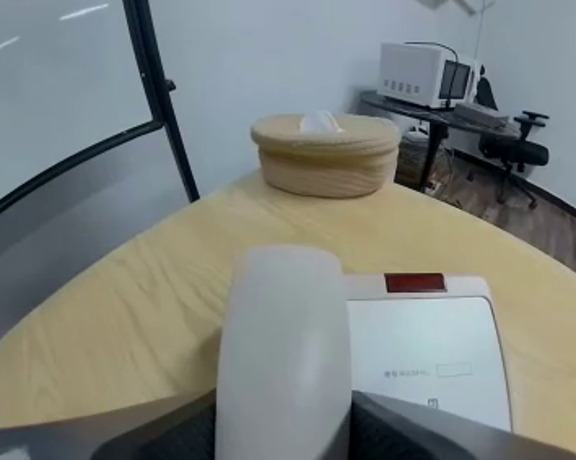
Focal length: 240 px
Depth estimate for the point at (508, 161), please. Round it.
approximately 1.84 meters
How far from the camera would you say the handset at (282, 423) is? Round it.
approximately 0.06 meters
Is the point at (189, 132) further back in the scene than the point at (75, 148)? Yes or no?
yes
From this vantage point, how far off is the point at (77, 160)? Round it.
approximately 0.35 meters
